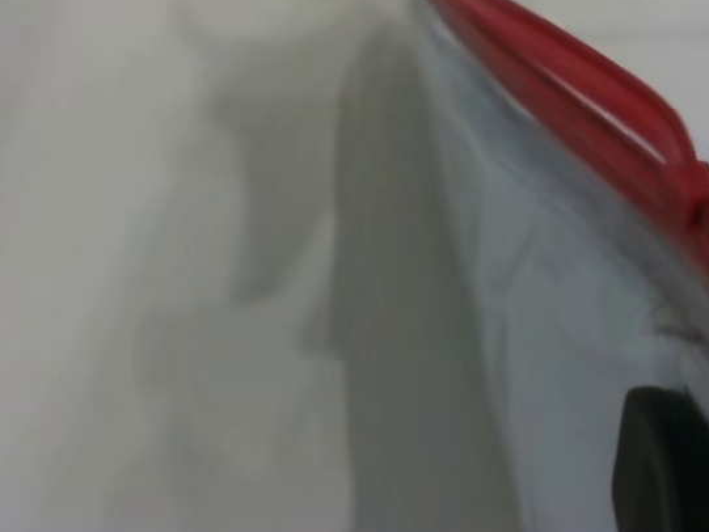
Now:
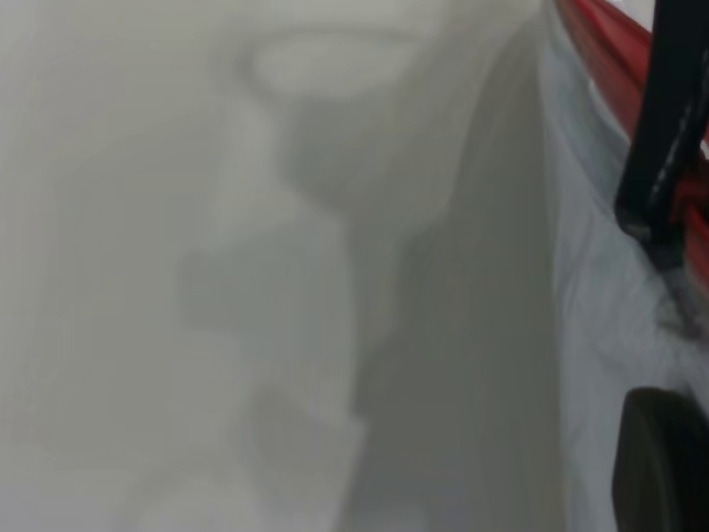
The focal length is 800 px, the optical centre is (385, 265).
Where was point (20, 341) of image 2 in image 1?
[0, 308]
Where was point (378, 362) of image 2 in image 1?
[355, 315]
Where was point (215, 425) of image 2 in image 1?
[199, 380]
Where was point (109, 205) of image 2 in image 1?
[83, 177]
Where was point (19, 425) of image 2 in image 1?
[2, 388]
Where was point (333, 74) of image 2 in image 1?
[296, 51]
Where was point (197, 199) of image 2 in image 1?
[170, 170]
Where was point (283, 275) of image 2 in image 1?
[259, 238]
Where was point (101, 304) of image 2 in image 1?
[80, 271]
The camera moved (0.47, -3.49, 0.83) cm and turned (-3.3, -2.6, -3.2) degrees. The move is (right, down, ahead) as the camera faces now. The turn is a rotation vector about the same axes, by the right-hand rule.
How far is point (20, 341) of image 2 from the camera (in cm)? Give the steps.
Match in image 1: (0, 308)
Lens distortion: small
Without the rotation = (0, 308) rotated by (3.3, 2.6, 3.2) degrees = (44, 241)
Parallax in y = 241 − 341 = -100 px
Pixels from centre = 241 − 265 = -24 px
Depth = (focal length × move down − pixels from centre × move ahead) / parallax = (800 × (-3.49) − (-24) × 0.83) / (-100) = (-2792 − (-19.92)) / (-100) = -2772.08 / (-100) = 27.7 cm
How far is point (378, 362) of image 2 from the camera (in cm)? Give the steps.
Match in image 1: (355, 315)
Lens distortion: small
Without the rotation = (355, 315) rotated by (3.3, 2.6, 3.2) degrees = (390, 268)
Parallax in y = 268 − 362 = -94 px
Pixels from centre = 268 − 265 = 3 px
Depth = (focal length × move down − pixels from centre × move ahead) / parallax = (800 × (-3.49) − 3 × 0.83) / (-94) = (-2792 − 2.49) / (-94) = -2794.49 / (-94) = 29.7 cm
